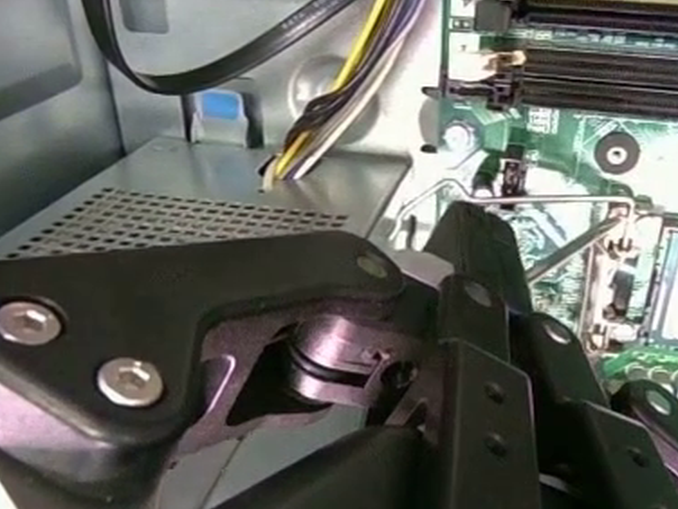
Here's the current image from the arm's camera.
(1) Does the surface at <529, 488> fall at a range of less than 0.03 m from the camera? Answer yes or no.
Solution: no
(2) the depth at the surface at <235, 298>? (Unit: meters)
Solution: Maybe 0.091 m.
(3) How far away does the surface at <633, 351> sit from the point where this was shot? (Unit: meters)
Solution: Roughly 0.213 m.
(4) For the surface at <100, 396> and the surface at <183, 206>, which is farther from the camera?
Solution: I'd go with the surface at <183, 206>.
(5) In this picture, how far from the camera is the surface at <38, 111>? (Unit: meters)
Solution: Close to 0.213 m.
(6) How far do you reckon the surface at <100, 396> is from the surface at <529, 488>? (Unit: meters)
Solution: Roughly 0.046 m.
(7) what depth is the surface at <316, 490> at
(Unit: meters)
Solution: I'd say 0.074 m.
